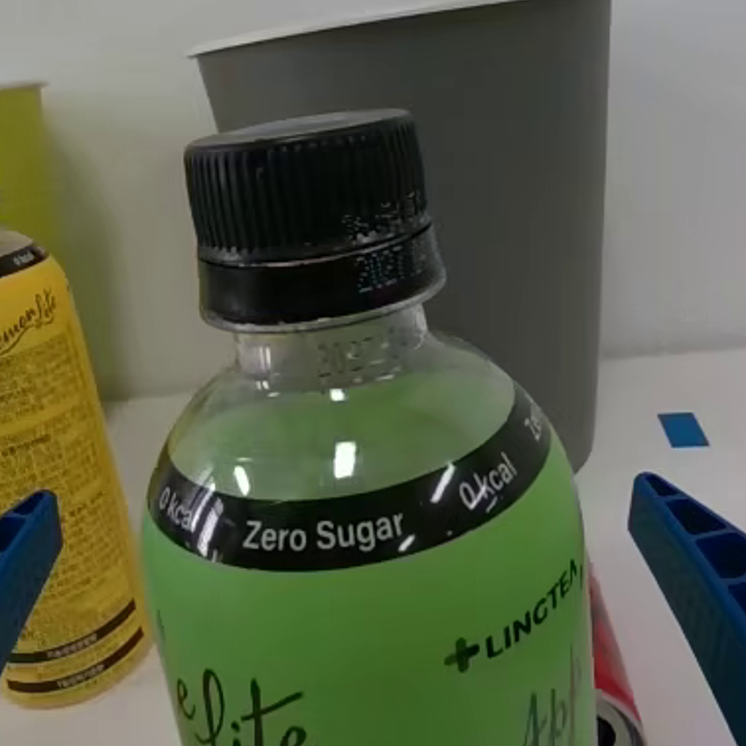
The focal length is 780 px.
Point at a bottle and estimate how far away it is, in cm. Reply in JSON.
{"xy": [368, 596], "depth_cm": 8.4}
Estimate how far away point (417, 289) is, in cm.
9.5
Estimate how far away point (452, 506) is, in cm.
8.8
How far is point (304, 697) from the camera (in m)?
0.09
